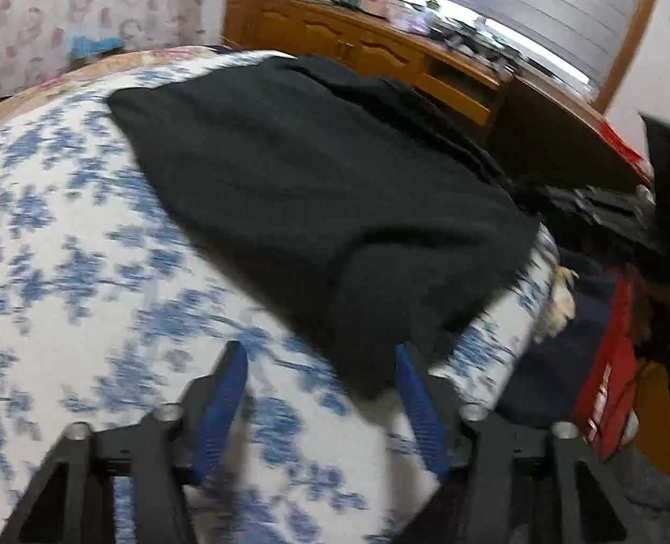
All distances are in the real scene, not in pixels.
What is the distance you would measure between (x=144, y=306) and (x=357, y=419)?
0.397 ft

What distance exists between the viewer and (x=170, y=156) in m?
0.21

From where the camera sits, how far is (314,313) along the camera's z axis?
6.45 inches

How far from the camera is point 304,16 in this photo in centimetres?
124.6

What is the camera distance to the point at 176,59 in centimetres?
97.7

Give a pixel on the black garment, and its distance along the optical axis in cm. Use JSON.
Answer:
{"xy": [326, 209], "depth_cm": 18.4}

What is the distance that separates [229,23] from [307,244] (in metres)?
2.25

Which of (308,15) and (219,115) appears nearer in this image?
(219,115)

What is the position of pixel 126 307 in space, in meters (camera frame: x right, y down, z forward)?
(-0.108, 0.019, 0.146)

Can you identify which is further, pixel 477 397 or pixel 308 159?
pixel 308 159

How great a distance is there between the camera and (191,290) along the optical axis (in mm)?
163

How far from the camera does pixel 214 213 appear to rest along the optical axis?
184 mm

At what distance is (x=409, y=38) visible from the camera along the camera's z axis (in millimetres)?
1025

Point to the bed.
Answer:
[33, 283]

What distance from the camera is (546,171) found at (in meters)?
0.63

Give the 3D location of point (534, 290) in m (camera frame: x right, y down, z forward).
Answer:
(0.157, 0.015, 0.224)

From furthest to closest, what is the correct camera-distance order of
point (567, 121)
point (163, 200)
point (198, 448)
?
point (567, 121), point (163, 200), point (198, 448)

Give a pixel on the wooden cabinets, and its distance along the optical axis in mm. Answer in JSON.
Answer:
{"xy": [353, 43], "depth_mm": 1179}

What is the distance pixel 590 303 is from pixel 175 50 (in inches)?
65.29

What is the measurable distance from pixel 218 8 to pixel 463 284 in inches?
90.93
